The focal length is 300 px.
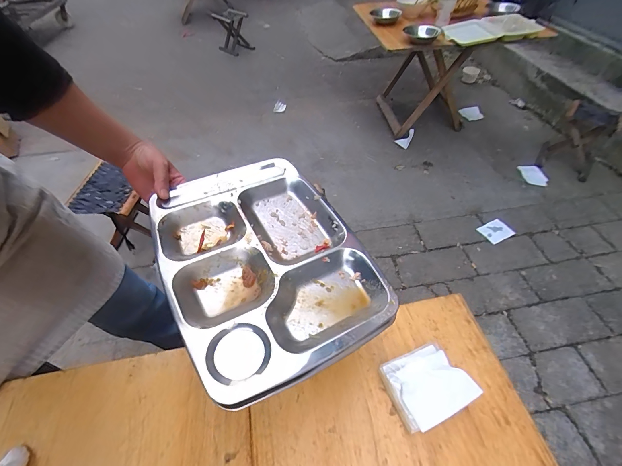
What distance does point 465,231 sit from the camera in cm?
129.3

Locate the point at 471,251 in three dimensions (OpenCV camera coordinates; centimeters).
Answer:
(66.6, 7.8, 124.0)

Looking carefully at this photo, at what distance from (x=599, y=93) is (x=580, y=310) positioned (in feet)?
5.966

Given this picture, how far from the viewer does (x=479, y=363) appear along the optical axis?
45.9cm

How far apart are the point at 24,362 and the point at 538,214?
177.4cm

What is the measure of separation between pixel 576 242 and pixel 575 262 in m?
0.125

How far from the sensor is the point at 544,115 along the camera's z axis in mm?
1990

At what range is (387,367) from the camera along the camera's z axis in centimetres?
43.3

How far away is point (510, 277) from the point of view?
115.5 cm

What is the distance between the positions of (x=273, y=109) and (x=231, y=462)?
7.138 feet

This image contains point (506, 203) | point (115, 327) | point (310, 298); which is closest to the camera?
point (310, 298)

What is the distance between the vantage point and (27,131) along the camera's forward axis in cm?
182.6

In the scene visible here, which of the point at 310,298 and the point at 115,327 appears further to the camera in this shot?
the point at 115,327

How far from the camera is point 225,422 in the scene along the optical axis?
429 millimetres

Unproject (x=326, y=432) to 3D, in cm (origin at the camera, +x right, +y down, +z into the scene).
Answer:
(2.2, 27.7, 41.5)

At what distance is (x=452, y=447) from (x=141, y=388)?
1.487 feet

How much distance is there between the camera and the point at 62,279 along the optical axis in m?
0.516

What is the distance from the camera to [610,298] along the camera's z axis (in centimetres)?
110.6

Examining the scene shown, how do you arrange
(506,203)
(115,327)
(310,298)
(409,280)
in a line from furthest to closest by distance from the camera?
(506,203), (409,280), (115,327), (310,298)

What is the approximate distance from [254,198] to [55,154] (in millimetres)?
2052

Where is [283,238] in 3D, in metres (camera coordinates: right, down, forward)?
(-0.042, 0.008, 0.459)

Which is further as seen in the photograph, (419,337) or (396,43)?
(396,43)

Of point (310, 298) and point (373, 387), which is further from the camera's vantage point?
point (373, 387)
